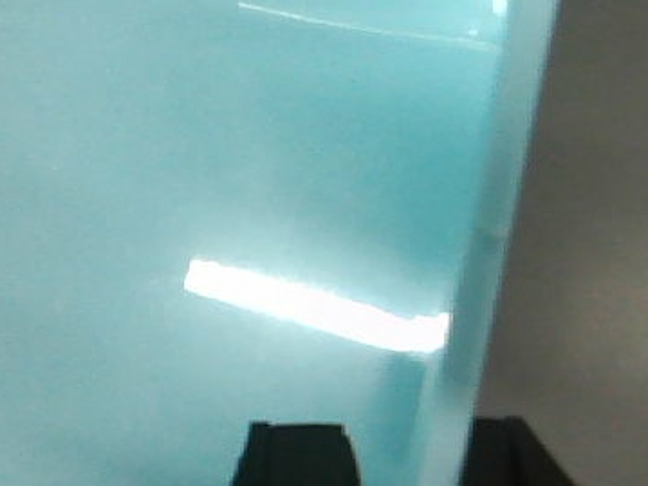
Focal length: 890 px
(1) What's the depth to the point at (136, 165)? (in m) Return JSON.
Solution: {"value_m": 0.205}
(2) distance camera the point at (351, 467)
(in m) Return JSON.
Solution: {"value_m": 0.101}
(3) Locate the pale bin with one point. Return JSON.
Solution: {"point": [76, 199]}
